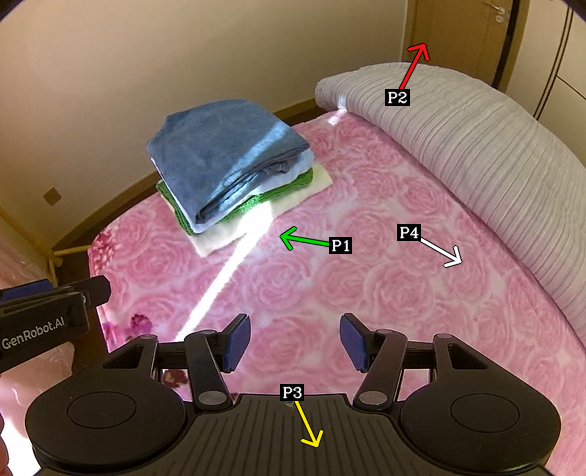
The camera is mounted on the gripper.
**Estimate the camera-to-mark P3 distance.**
4.3 cm

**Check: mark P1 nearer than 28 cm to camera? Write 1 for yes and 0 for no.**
0

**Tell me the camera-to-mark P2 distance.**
154.8 cm

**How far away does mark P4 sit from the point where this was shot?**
48.9 cm

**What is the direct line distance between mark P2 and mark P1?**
224.8 cm

